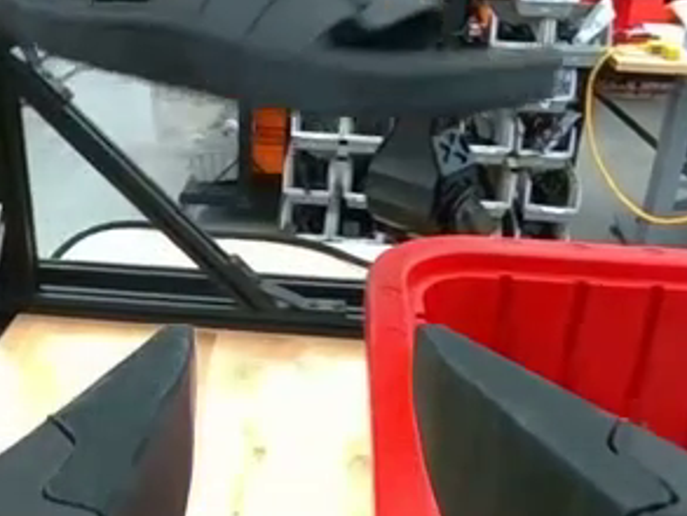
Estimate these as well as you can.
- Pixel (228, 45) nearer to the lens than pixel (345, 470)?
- Yes.
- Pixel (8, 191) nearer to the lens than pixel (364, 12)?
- No.
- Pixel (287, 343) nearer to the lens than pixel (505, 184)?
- Yes.
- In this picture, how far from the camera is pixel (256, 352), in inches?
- 24.7 inches, roughly.
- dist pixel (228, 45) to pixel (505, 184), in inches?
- Just about 81.3 inches.
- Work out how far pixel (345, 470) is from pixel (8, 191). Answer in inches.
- My estimate is 13.9 inches.
